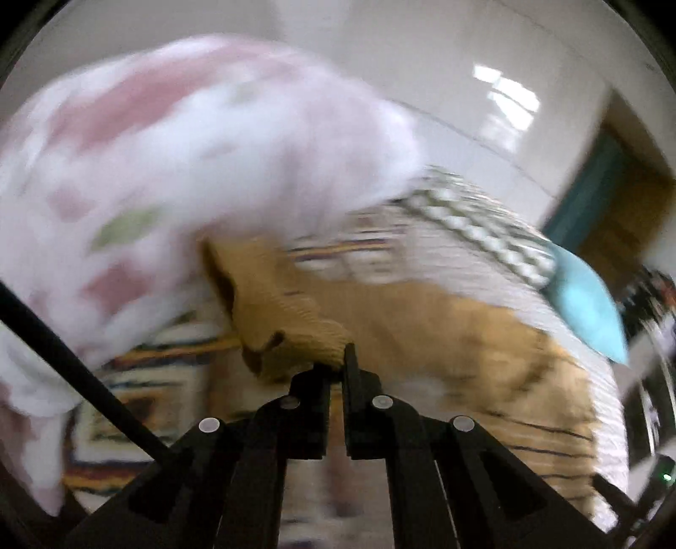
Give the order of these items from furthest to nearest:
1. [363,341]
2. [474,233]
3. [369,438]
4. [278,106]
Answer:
[474,233]
[363,341]
[278,106]
[369,438]

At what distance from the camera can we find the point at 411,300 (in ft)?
1.180

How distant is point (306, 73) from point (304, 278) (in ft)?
0.813

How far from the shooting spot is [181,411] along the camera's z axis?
0.581ft

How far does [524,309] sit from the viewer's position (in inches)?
18.90

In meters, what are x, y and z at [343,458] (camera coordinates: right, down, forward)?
(0.007, 0.156, 0.196)

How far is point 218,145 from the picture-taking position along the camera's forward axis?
0.539 feet

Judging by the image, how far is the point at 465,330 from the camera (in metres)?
0.330

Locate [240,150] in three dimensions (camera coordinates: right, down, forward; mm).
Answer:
(-77, -108, 181)

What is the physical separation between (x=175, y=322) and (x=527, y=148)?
7.628 feet

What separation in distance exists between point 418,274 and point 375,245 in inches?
3.62

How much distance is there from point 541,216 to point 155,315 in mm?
2497

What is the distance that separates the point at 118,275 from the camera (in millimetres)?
130

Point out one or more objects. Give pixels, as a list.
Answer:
- sleeve (295, 333)

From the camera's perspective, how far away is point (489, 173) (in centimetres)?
167.4

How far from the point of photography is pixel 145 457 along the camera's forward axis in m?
0.130

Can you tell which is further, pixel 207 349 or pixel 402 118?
pixel 402 118

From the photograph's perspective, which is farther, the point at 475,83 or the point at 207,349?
the point at 475,83
